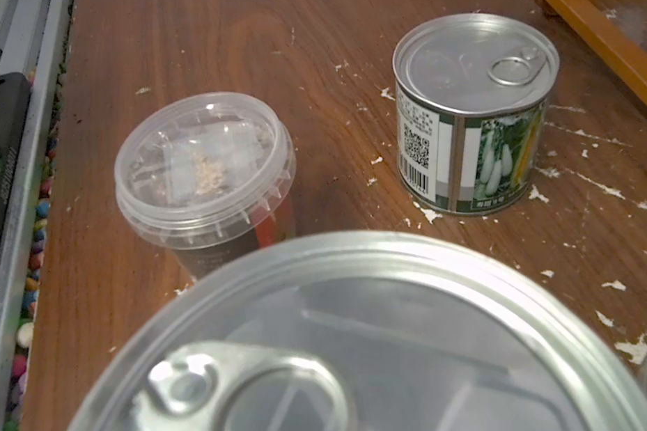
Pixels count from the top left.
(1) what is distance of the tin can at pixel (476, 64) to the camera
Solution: 213 mm
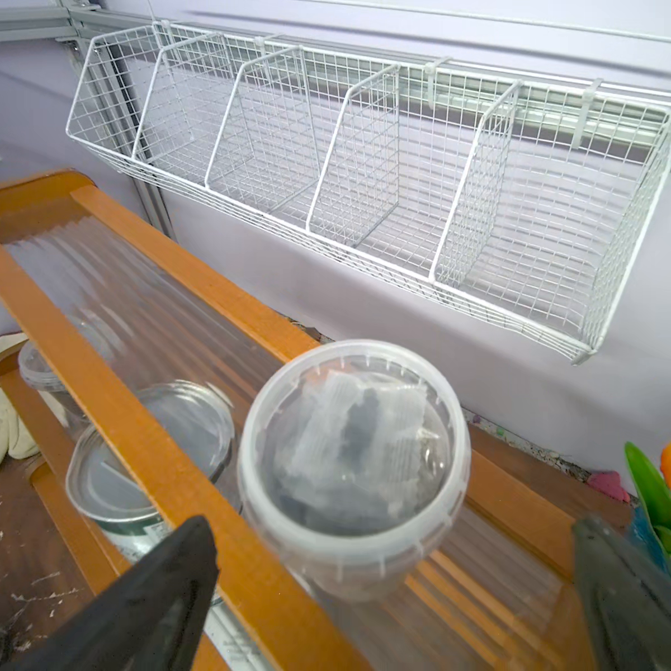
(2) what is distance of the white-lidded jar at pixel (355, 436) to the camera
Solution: 110 mm
